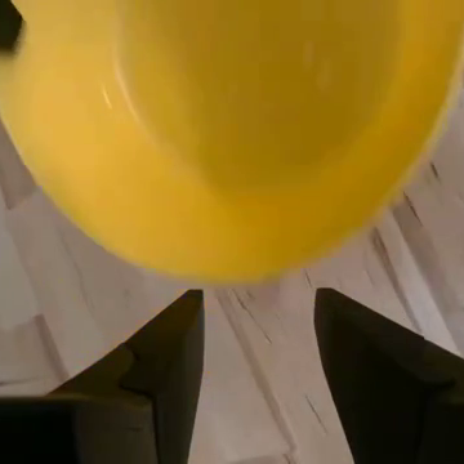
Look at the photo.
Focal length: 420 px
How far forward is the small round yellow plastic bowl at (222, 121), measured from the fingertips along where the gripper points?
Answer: Roughly 4.5 cm ahead of the tips.
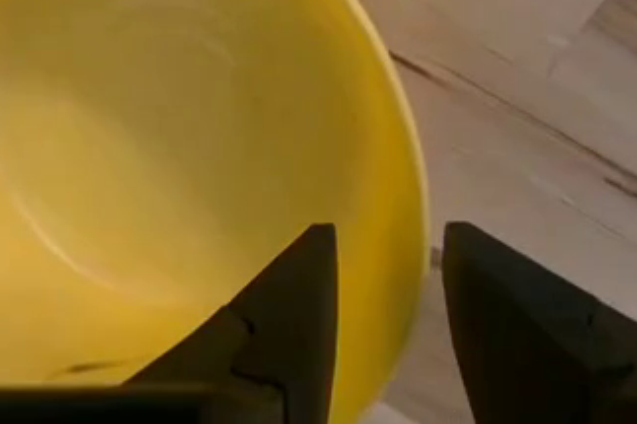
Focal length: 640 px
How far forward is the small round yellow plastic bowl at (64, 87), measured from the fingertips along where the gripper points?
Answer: Roughly 4.2 cm ahead of the tips.
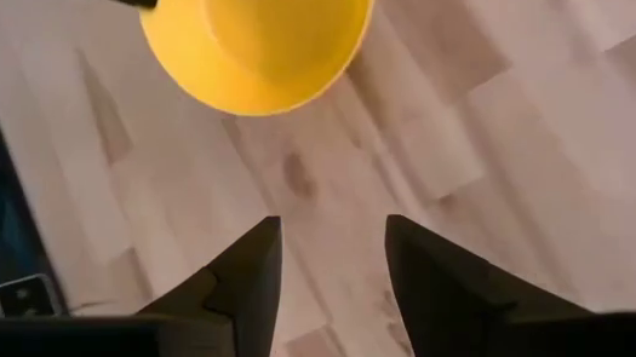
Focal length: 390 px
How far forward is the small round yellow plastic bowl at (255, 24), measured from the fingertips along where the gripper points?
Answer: Roughly 14.3 cm ahead of the tips.
